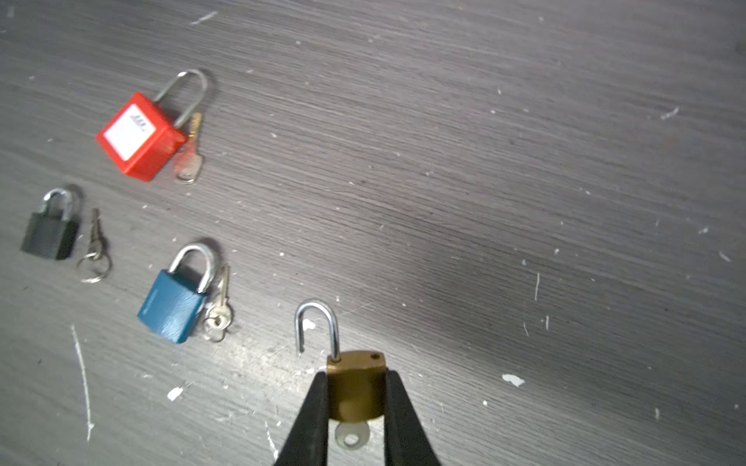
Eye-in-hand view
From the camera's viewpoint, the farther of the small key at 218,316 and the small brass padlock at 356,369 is the small key.
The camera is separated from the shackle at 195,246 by 18 cm.
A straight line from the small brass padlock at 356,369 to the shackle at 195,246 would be 15 cm long.
